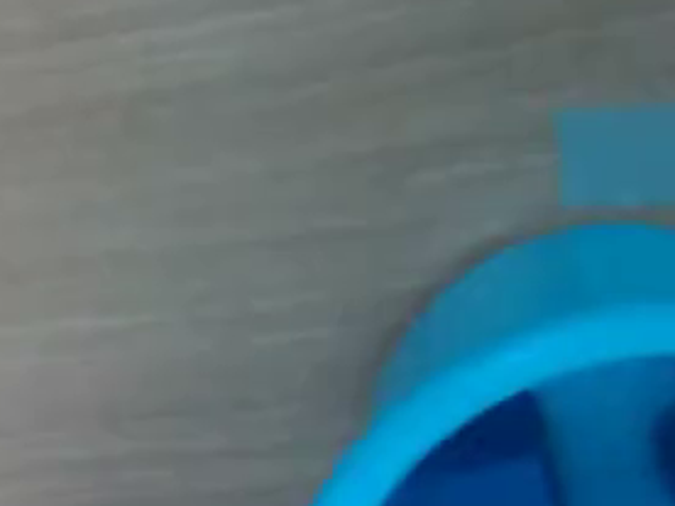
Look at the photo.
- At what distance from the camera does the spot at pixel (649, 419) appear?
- Around 9.8 in.
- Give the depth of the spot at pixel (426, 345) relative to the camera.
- Around 8.6 in.
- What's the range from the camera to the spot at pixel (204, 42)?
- Around 9.4 in.
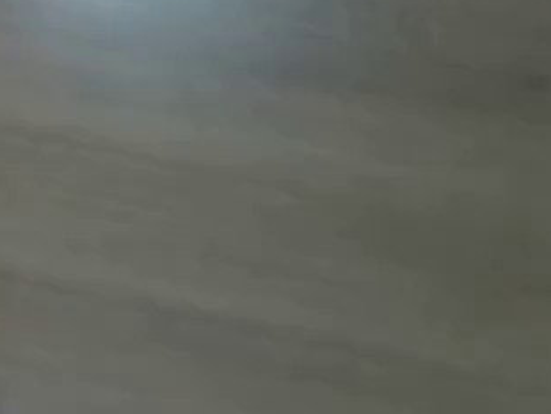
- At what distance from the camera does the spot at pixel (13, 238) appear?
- Around 22.7 in.
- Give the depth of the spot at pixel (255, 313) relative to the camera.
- Around 22.8 in.
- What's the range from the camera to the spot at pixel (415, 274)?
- Around 22.4 in.
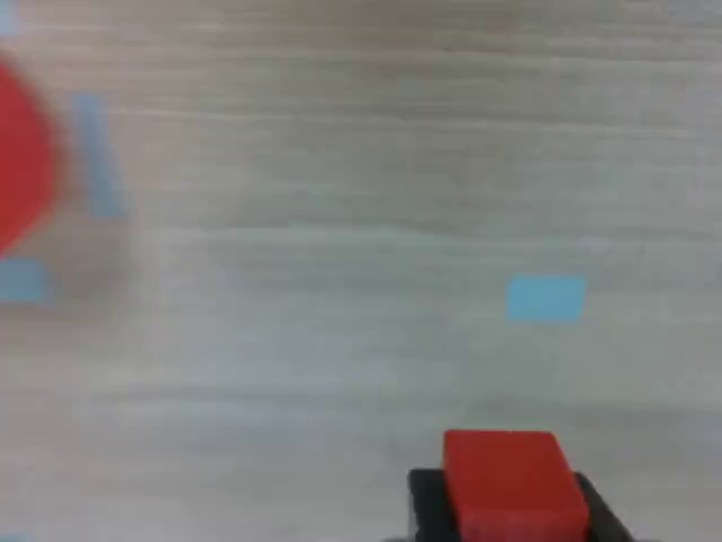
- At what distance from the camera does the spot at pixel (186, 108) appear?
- Around 8.9 in.
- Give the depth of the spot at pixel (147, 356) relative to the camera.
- Around 10.9 in.
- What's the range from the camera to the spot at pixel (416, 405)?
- Around 11.2 in.
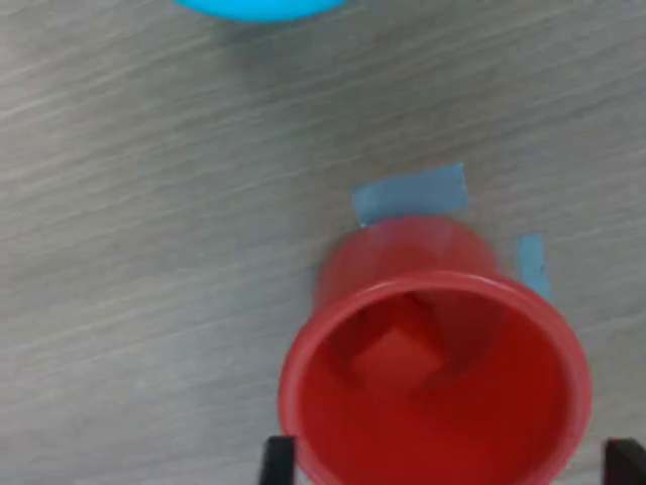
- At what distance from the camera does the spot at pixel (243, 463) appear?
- Around 11.6 in.
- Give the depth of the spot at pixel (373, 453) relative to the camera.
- Around 9.0 in.
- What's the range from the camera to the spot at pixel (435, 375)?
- Around 10.2 in.
